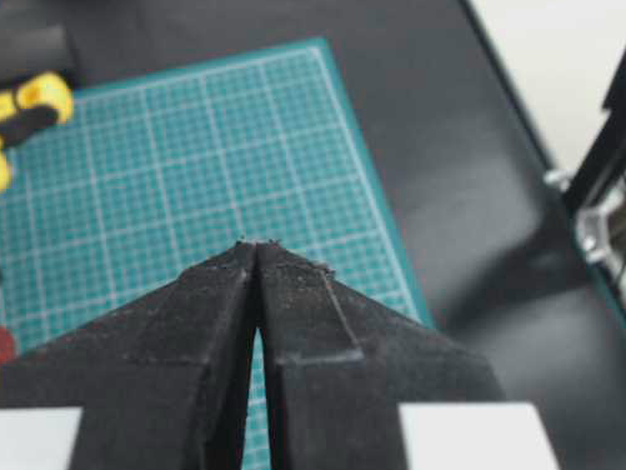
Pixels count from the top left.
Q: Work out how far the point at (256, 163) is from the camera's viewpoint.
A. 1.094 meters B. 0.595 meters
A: B.
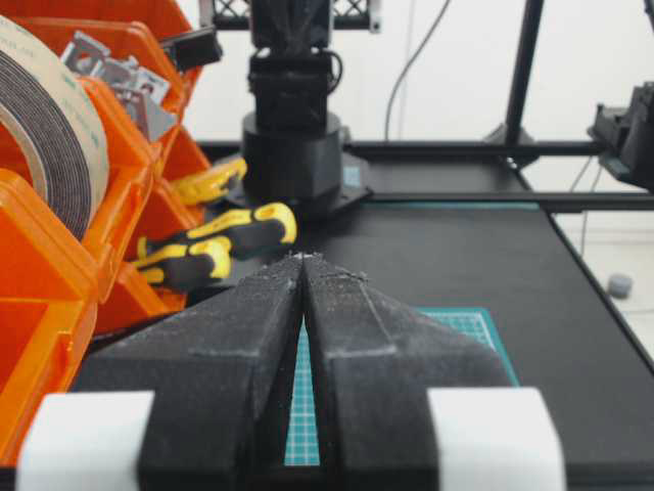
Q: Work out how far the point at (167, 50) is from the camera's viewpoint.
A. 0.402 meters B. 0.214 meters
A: A.
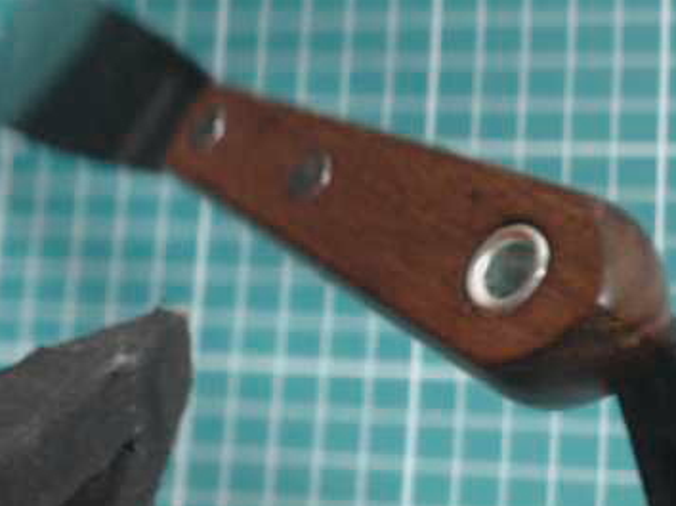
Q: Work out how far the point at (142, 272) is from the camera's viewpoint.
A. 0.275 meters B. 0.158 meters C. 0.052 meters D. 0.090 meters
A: A.
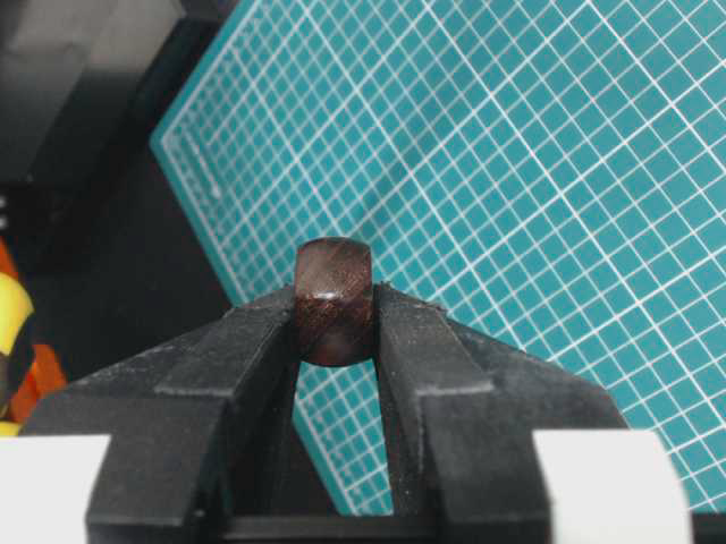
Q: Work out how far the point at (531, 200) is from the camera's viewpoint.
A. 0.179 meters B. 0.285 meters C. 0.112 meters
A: B.
